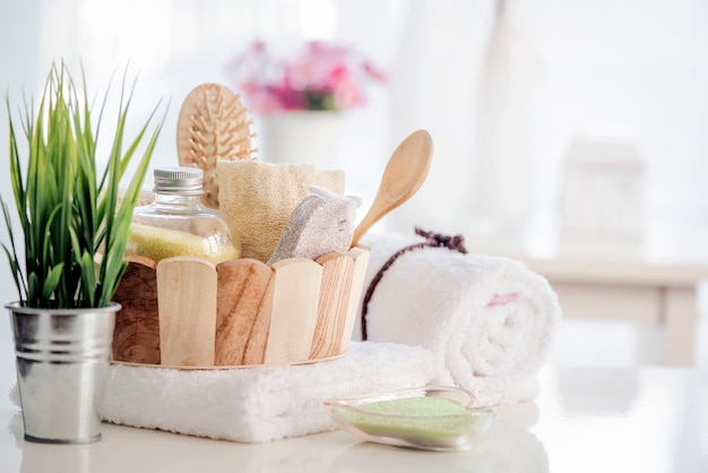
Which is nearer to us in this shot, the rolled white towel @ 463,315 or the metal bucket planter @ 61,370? The metal bucket planter.
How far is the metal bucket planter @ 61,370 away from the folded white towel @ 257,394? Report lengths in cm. Approx. 15.2 cm.
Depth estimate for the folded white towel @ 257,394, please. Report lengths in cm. Approx. 126.9 cm.
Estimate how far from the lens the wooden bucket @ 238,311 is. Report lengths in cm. Approx. 130.0 cm.
